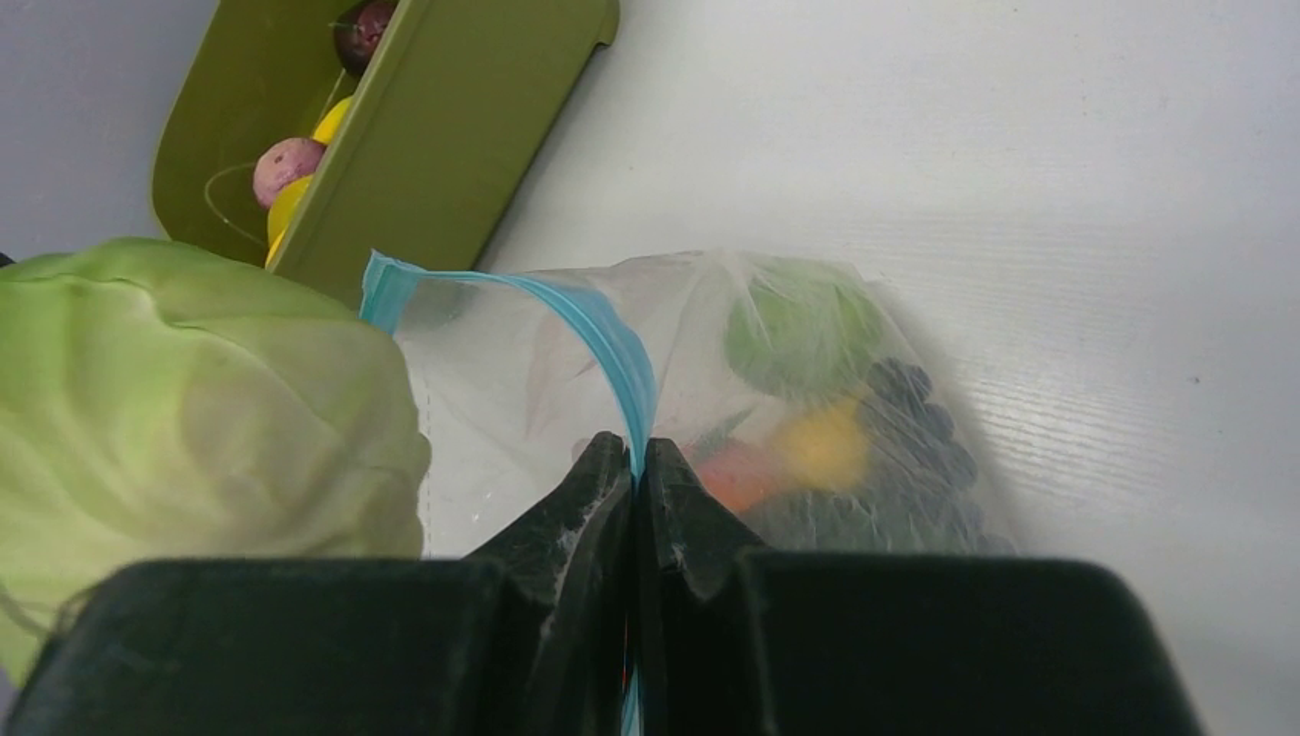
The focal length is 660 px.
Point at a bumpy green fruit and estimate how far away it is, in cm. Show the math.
Pixel: (805, 328)
Endpoints: (736, 304), (872, 359)
Size in the image = √((872 − 736)² + (359 − 304)²) = 147 px
Real size ≈ 8.6 cm
Distance = focal length × real size ÷ size in the image = 660 × 8.6 ÷ 147 = 38.6 cm
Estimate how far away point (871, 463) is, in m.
0.334
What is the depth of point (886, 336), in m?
0.355
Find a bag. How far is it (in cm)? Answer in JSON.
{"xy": [733, 353], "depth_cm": 38.3}
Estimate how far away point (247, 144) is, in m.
0.600
